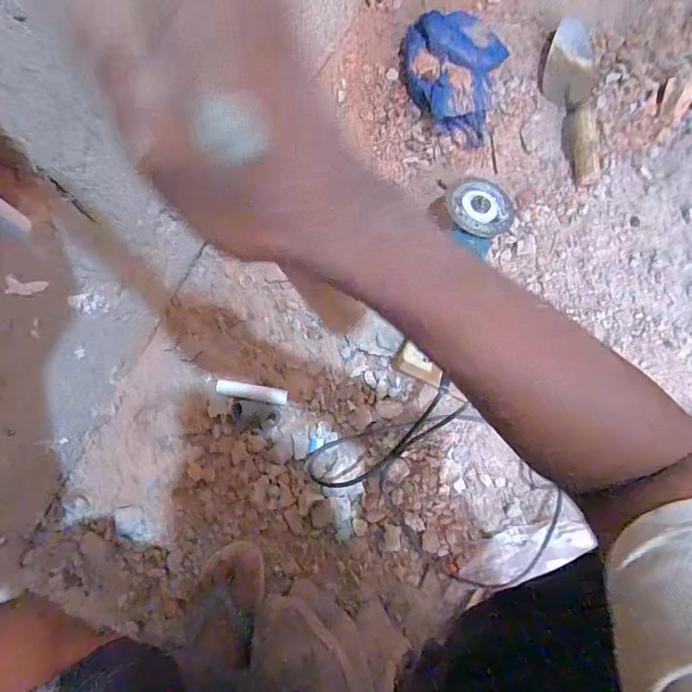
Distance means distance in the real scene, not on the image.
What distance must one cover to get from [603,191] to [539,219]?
120 mm

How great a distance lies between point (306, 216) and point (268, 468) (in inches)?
21.57

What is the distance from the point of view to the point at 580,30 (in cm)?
79.7

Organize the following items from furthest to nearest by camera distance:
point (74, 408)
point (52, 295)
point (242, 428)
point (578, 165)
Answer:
point (578, 165), point (242, 428), point (74, 408), point (52, 295)

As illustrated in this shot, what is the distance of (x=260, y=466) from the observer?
2.133ft

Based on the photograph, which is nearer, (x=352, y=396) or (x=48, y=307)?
(x=48, y=307)

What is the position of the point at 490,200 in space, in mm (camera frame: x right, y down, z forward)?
(216, -217, 666)

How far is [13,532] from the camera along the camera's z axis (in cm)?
57.8

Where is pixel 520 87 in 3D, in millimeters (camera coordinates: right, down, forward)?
(308, -456, 796)

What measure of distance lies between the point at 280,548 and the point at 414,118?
71.1 cm

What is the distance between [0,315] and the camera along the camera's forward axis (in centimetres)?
41.0

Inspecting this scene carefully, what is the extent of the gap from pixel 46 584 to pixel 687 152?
120.5 centimetres

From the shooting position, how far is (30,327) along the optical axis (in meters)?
0.445

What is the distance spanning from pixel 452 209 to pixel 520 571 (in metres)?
0.517

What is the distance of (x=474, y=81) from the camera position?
710 millimetres

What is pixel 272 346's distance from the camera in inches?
26.15

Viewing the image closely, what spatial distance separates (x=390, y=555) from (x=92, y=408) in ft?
1.548

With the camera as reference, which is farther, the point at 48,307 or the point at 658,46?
the point at 658,46

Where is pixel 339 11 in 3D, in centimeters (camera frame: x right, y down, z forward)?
(-1.1, -52.5, 70.8)

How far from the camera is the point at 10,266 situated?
1.288 ft

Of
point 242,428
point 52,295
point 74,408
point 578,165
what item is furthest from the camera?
point 578,165

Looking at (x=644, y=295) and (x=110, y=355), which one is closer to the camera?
(x=110, y=355)

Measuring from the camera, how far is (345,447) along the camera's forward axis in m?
0.665
